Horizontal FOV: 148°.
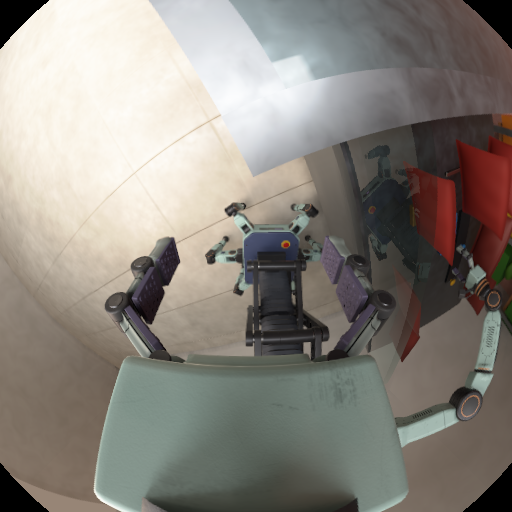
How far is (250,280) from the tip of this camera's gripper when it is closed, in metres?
1.09

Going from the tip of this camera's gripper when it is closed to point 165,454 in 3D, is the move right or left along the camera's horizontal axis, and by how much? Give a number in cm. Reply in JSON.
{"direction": "left", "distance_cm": 1.6}

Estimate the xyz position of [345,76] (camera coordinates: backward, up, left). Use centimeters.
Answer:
(-10.6, 15.1, -7.5)

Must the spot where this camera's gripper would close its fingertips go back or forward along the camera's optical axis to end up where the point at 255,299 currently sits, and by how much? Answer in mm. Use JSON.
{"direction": "forward", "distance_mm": 658}

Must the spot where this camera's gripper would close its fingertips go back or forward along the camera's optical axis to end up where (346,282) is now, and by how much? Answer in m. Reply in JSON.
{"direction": "back", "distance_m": 0.037}

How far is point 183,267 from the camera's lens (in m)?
1.53

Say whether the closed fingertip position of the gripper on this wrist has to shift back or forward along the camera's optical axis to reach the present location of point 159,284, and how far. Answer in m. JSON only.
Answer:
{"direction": "back", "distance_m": 0.031}

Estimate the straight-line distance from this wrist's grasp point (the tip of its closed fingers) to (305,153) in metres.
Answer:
0.10

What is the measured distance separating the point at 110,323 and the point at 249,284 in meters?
2.21

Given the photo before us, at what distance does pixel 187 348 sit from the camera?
7.618 feet

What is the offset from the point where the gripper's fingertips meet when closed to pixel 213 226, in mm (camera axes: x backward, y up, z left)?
(-1184, 196, 286)

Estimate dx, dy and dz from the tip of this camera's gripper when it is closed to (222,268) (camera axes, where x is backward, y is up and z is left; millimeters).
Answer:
(-1398, -104, 258)

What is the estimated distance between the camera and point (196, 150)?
102.3cm

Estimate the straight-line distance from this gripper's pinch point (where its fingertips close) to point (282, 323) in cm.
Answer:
65.9

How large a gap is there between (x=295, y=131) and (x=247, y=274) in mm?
1078

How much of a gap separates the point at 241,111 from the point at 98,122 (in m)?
1.47

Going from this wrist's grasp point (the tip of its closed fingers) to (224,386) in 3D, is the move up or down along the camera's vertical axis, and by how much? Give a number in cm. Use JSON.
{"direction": "down", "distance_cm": 3.8}

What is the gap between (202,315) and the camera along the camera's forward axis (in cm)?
188.7

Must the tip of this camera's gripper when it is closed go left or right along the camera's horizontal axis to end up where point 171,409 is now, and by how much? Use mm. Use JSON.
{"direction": "left", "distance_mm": 16}

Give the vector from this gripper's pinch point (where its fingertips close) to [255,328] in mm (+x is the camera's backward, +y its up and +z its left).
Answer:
(-628, -300, -2)
